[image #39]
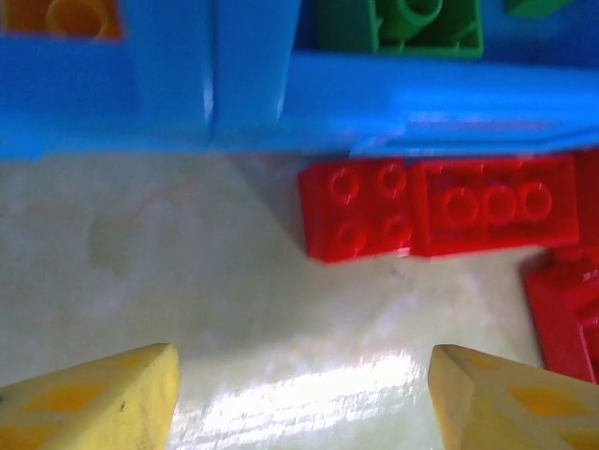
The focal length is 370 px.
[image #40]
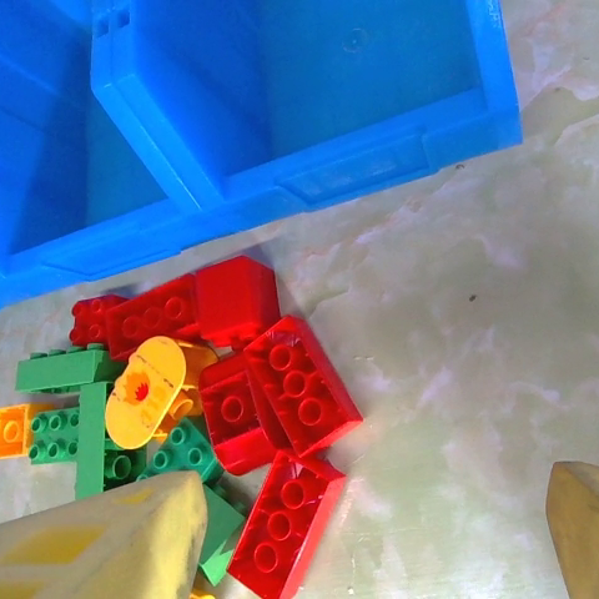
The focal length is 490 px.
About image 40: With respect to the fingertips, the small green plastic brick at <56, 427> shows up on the left side of the frame.
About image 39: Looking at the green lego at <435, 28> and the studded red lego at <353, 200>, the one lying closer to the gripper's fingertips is the studded red lego.
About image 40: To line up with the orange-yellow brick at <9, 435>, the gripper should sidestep left.
